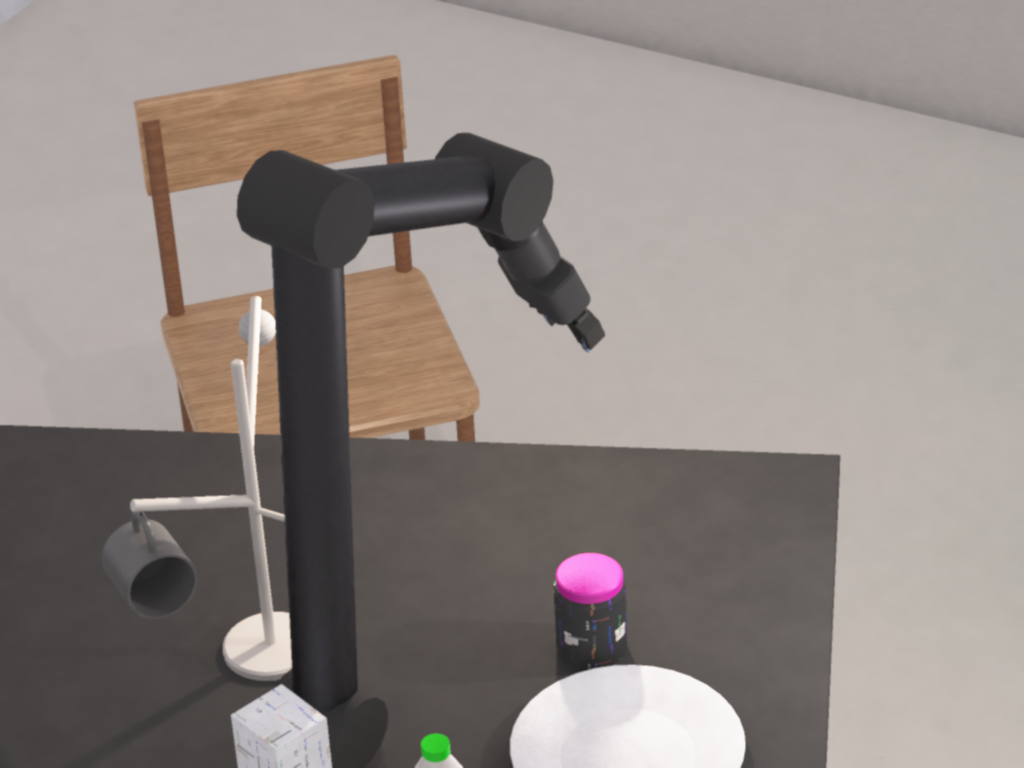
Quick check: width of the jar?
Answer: Around 8cm across.
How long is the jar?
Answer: About 13cm.
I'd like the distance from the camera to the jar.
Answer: It's roughly 336cm from the lens.
